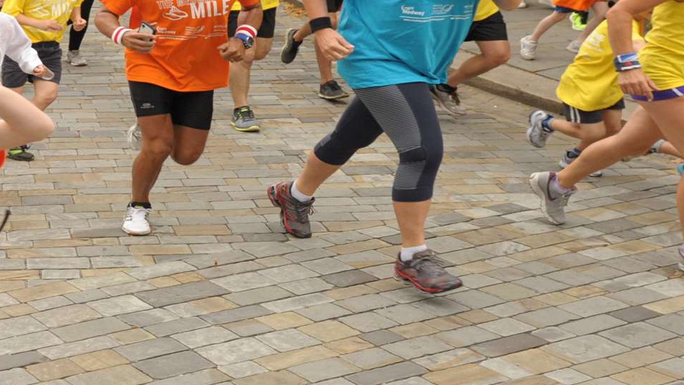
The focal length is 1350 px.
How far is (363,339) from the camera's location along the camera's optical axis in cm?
556

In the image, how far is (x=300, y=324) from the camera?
5.69 meters

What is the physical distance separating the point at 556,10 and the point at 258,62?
8.58 ft

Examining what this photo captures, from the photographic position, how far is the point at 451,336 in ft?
18.4

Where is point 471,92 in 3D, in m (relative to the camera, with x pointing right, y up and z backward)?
(1.05, 0.81, -10.95)

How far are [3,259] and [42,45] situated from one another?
2.93m

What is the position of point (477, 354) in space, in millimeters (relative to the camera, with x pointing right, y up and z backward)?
(542, -644, -5415)

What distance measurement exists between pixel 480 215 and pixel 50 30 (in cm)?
307

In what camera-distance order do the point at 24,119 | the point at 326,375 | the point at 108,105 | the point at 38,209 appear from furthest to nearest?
the point at 108,105
the point at 38,209
the point at 326,375
the point at 24,119

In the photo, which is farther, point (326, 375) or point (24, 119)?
point (326, 375)

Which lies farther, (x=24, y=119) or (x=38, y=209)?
(x=38, y=209)

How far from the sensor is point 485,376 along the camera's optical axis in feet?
17.0

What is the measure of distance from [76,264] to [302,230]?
1170 millimetres

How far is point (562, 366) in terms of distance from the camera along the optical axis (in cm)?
529

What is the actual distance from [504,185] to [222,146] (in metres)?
1.98

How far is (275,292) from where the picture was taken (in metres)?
6.07

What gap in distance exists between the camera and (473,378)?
204 inches

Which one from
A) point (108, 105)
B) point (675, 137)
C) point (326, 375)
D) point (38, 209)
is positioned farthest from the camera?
point (108, 105)

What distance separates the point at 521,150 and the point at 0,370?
4598 millimetres

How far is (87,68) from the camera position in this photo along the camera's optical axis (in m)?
11.7

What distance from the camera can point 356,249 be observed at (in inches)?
266

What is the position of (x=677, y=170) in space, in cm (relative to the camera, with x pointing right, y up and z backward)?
(208, 14, -837)

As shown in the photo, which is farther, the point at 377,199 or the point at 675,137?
the point at 377,199
